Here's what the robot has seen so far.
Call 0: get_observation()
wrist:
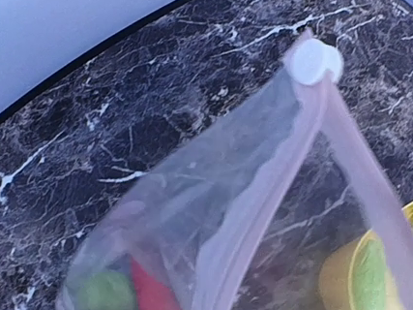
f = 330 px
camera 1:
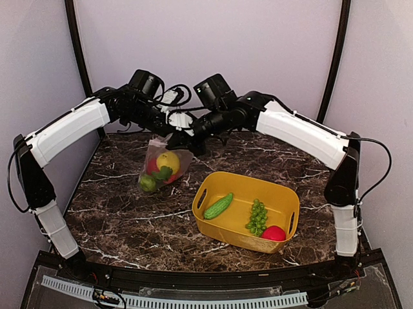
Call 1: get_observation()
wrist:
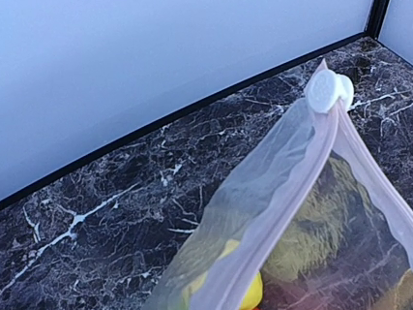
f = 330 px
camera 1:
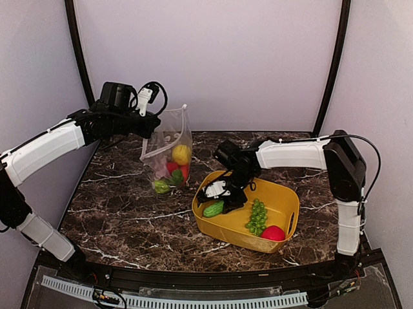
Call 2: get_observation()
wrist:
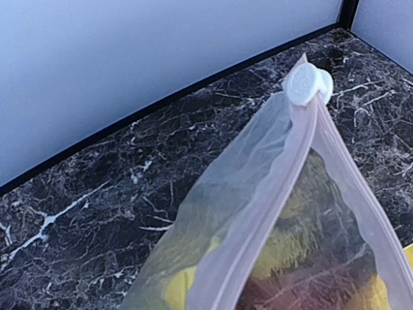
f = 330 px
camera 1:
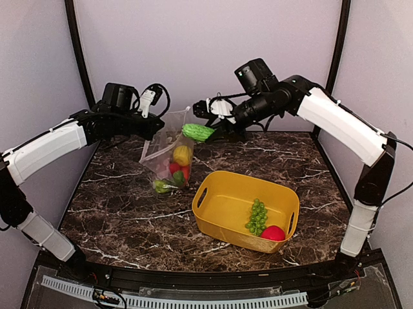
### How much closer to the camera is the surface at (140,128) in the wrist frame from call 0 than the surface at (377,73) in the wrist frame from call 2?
0.213 metres.

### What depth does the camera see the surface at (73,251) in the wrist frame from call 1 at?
0.408 metres.

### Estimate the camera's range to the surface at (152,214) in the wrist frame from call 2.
0.426 metres.

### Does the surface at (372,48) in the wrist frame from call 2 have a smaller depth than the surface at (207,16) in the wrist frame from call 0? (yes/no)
No.

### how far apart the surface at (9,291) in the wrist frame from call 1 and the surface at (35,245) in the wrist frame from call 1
0.076 metres.

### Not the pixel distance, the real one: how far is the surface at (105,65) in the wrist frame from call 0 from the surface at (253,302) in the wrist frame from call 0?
0.365 metres.

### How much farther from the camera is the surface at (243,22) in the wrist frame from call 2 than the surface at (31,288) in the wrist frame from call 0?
0.254 metres.

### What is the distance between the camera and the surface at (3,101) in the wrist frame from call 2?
0.389 metres.

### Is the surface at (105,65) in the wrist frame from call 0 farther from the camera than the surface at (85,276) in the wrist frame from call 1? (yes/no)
Yes.

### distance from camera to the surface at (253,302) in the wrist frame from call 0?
0.326 metres.

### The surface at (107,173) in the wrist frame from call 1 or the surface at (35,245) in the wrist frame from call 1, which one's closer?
The surface at (35,245) in the wrist frame from call 1.

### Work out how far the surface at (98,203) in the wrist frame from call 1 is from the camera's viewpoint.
0.453 metres.

